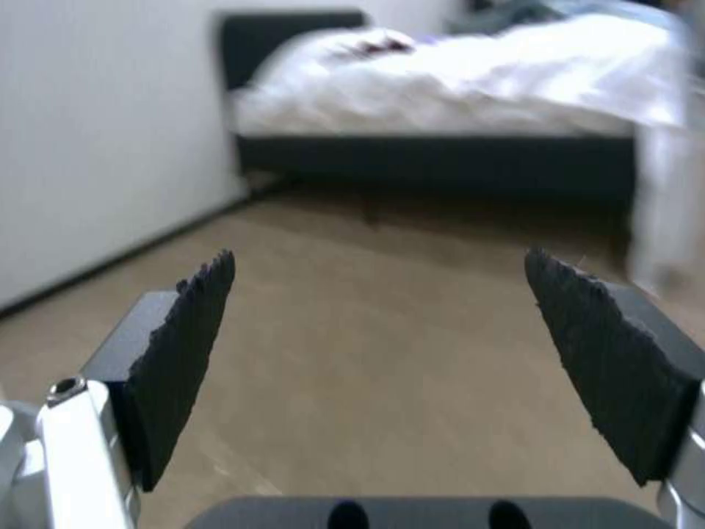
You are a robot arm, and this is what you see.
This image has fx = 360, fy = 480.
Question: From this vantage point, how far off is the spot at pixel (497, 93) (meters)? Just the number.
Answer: 1.18

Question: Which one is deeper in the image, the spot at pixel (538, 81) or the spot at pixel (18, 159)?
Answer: spot at pixel (18, 159)

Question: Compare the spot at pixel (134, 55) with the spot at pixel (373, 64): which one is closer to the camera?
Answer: spot at pixel (373, 64)

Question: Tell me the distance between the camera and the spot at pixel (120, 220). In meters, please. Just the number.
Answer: 1.76

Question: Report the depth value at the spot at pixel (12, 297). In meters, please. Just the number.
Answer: 1.47

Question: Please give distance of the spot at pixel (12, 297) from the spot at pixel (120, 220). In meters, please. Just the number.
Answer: 0.47

